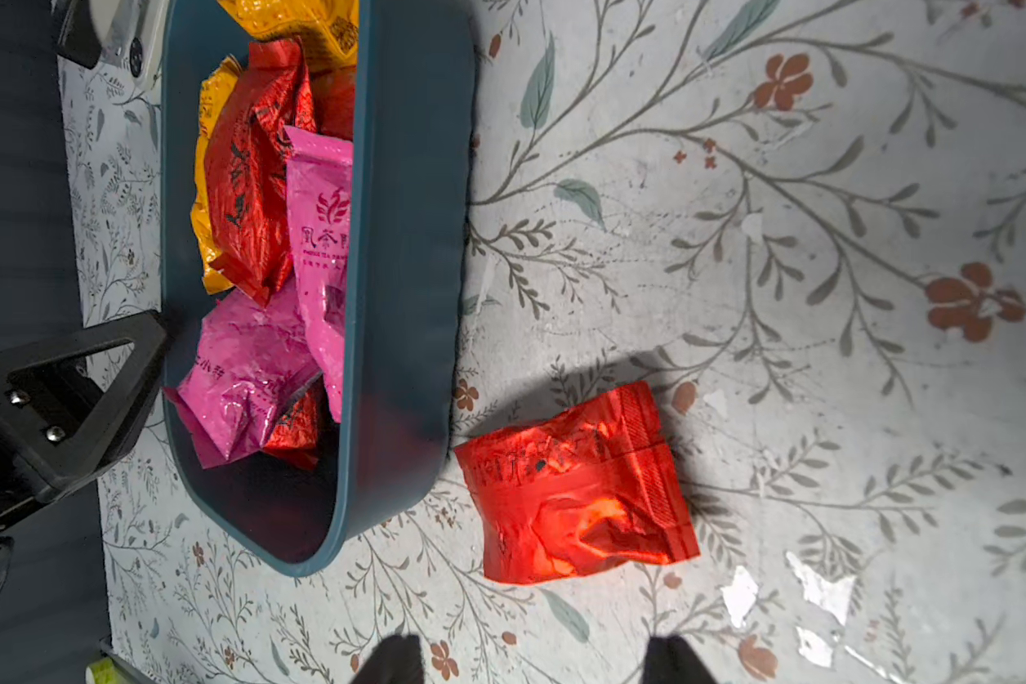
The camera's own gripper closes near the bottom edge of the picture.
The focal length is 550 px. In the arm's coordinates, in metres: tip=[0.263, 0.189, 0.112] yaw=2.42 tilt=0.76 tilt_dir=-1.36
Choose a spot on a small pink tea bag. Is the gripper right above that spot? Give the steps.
Small pink tea bag: pixel (324, 158)
Where the gripper would land: (740, 508)
Error right in the image ≈ -0.148 m
Error up in the image ≈ 0.117 m
Image right, in the arm's axes = (cos(yaw), sin(yaw)) = (cos(2.42), sin(2.42)) = (-0.751, 0.661)
Image up, in the arm's axes = (-sin(yaw), cos(yaw)) = (-0.661, -0.751)
Move = error right * image right + error up * image up = -0.148 * (-0.751, 0.661) + 0.117 * (-0.661, -0.751) = (0.034, -0.186) m
Target = tip + move = (0.263, 0.189) + (0.034, -0.186) = (0.297, 0.003) m
Distance to move = sqrt(0.034^2 + (-0.186)^2) = 0.189 m
Lined up (within 0.02 m)? 0.189 >= 0.02, so no
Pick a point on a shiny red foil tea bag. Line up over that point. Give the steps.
Shiny red foil tea bag: pixel (574, 488)
Where the gripper would land: (740, 508)
Error right in the image ≈ -0.045 m
Error up in the image ≈ 0.004 m
Image right, in the arm's axes = (cos(yaw), sin(yaw)) = (cos(2.42), sin(2.42)) = (-0.751, 0.661)
Image up, in the arm's axes = (-sin(yaw), cos(yaw)) = (-0.661, -0.751)
Move = error right * image right + error up * image up = -0.045 * (-0.751, 0.661) + 0.004 * (-0.661, -0.751) = (0.031, -0.033) m
Target = tip + move = (0.263, 0.189) + (0.031, -0.033) = (0.294, 0.156) m
Distance to move = sqrt(0.031^2 + (-0.033)^2) = 0.045 m
Lined up before moving (within 0.02 m)? 0.045 >= 0.02, so no
